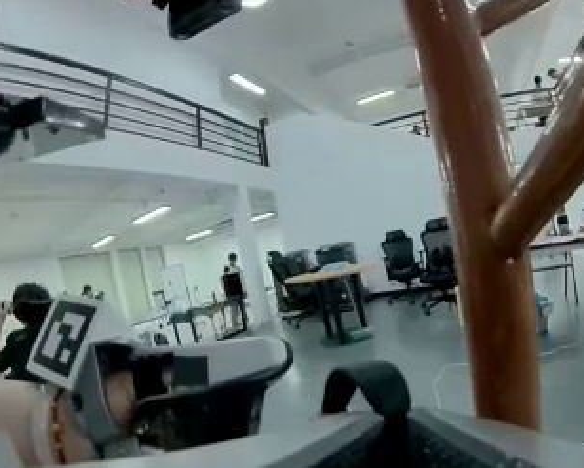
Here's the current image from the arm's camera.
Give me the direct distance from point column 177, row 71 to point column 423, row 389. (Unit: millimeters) 5897 millimeters.
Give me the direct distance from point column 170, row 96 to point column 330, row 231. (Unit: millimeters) 3423 millimeters.
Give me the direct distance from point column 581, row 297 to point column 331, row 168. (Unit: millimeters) 4325 millimeters.
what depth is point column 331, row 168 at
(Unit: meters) 5.149 meters.
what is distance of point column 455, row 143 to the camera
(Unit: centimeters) 10.8 centimeters.
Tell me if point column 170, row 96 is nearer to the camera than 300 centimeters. No.
